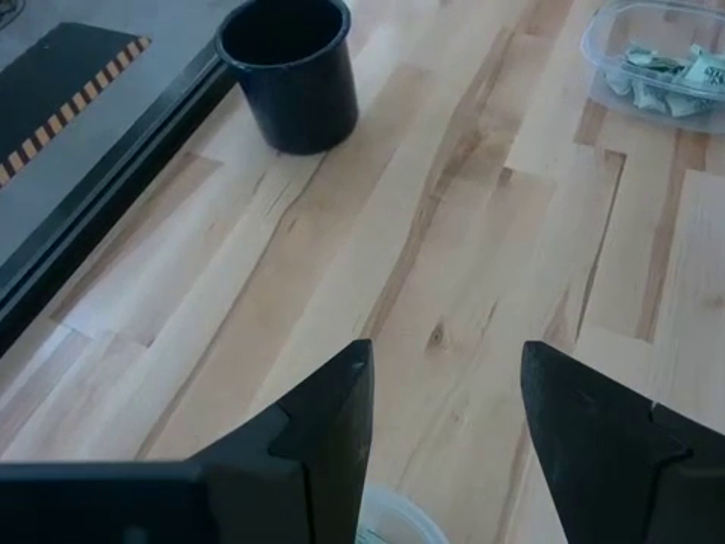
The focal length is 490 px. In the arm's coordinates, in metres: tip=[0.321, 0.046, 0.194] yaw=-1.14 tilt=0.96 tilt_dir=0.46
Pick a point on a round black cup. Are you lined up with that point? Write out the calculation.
Round black cup: pixel (281, 37)
Going straight down, the gripper lands at: (439, 514)
Gap right in the picture ≈ -0.118 m
Gap up in the picture ≈ 0.352 m
Picture right, in the arm's axes = (cos(yaw), sin(yaw)) = (cos(-1.14), sin(-1.14)) = (0.418, -0.909)
Picture up, in the arm's axes = (-sin(yaw), cos(yaw)) = (0.909, 0.418)
Move = gap right × picture right + gap up × picture up = -0.118 × (0.418, -0.909) + 0.352 × (0.909, 0.418) = (0.271, 0.254) m
Target = tip + move = (0.321, 0.046) + (0.271, 0.254) = (0.592, 0.300) m
Distance to move = √(0.271² + 0.254²) = 0.371 m
Lined up (within 0.02 m)? 0.371 ≥ 0.02, so no
